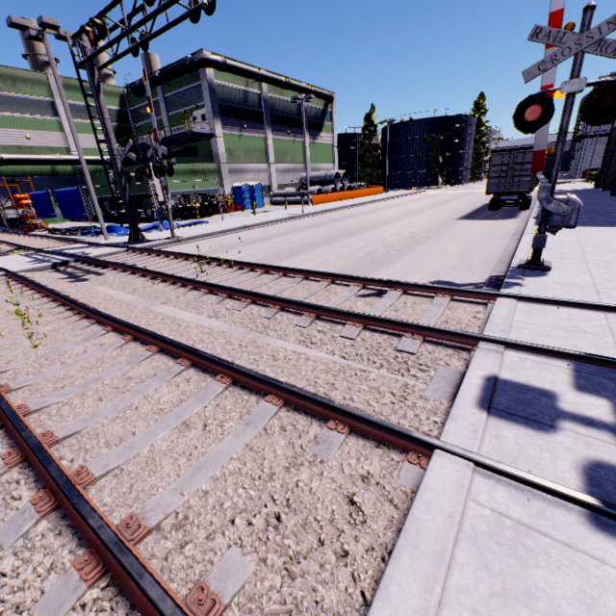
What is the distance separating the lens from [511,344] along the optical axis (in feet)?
14.4

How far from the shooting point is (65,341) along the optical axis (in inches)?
238

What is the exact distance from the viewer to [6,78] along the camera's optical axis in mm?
30672

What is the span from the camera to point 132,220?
16062mm

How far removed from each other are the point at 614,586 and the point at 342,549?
65.3 inches

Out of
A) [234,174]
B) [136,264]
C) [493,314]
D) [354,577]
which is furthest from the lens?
[234,174]

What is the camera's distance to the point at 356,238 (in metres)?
14.9

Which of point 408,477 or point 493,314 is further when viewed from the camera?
point 493,314

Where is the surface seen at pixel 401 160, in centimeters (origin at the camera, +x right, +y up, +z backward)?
(1904, 2998, -6250)

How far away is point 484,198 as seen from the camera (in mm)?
30422

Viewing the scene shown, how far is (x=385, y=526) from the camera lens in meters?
2.38

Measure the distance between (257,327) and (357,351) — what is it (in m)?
2.18

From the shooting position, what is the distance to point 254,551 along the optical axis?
2299 millimetres

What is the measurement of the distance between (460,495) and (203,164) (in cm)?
3609

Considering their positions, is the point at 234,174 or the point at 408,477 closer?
the point at 408,477

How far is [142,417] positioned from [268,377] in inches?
63.1

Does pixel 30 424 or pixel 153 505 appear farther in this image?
pixel 30 424

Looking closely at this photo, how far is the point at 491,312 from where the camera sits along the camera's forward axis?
5.53 meters

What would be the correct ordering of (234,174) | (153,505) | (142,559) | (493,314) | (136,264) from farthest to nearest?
1. (234,174)
2. (136,264)
3. (493,314)
4. (153,505)
5. (142,559)

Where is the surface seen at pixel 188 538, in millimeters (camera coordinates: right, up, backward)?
(-941, -1810, -2418)

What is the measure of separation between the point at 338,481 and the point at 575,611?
1627 mm

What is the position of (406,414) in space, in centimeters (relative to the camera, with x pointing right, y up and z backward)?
(112, -120, -349)

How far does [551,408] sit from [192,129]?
4054 centimetres
